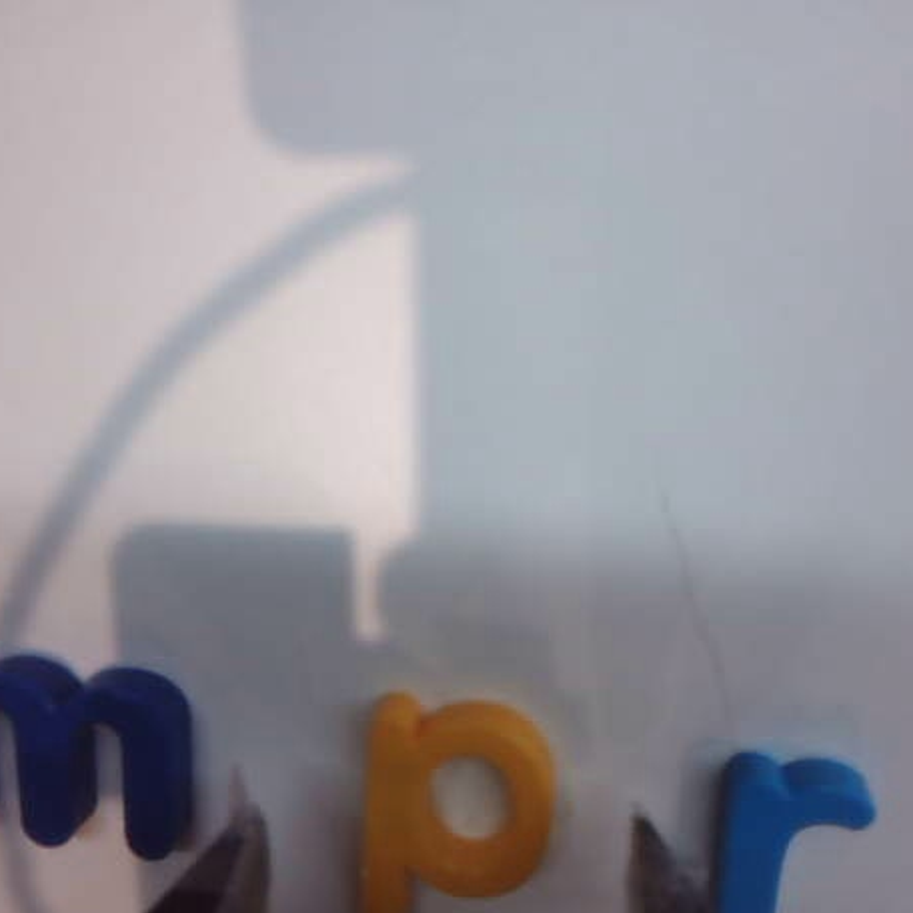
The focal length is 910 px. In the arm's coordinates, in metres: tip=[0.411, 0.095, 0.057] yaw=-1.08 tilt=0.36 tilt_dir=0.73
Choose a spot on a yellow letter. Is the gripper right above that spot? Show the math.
Yellow letter: pixel (407, 841)
Spot straight below the gripper: (463, 771)
Gap right in the image ≈ -0.007 m
Gap up in the image ≈ -0.010 m
Image right, in the arm's axes = (cos(yaw), sin(yaw)) = (cos(-1.08), sin(-1.08)) = (0.471, -0.882)
Image up, in the arm's axes = (-sin(yaw), cos(yaw)) = (0.882, 0.471)
Move = gap right × image right + gap up × image up = -0.007 × (0.471, -0.882) + (-0.010) × (0.882, 0.471) = (-0.012, 0.001) m
New position = tip + move = (0.411, 0.095) + (-0.012, 0.001) = (0.399, 0.096) m
Distance to move = √((-0.012)² + 0.001²) = 0.012 m
Lined up (within 0.02 m)? 0.012 < 0.02, so yes
